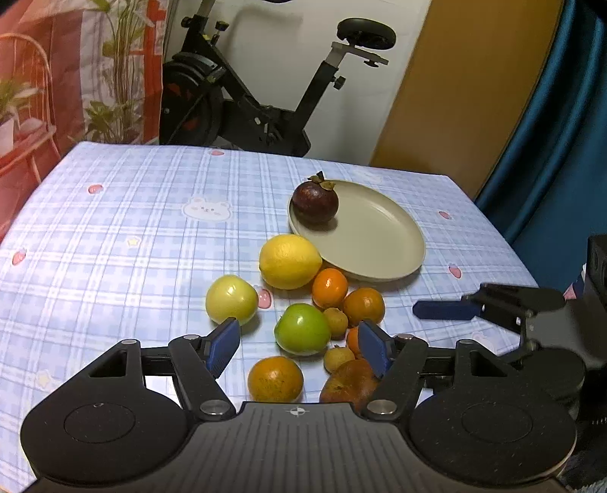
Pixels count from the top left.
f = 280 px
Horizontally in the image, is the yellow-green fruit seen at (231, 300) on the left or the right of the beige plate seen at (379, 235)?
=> Left
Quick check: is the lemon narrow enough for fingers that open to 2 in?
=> No
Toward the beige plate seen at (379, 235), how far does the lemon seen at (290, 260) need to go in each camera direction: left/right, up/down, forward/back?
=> Right by 4.7 in; up by 1.3 in; forward by 4.7 in
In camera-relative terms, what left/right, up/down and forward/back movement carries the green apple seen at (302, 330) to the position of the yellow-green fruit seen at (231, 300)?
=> Left by 2.2 in; up by 0.9 in; forward by 0.1 in
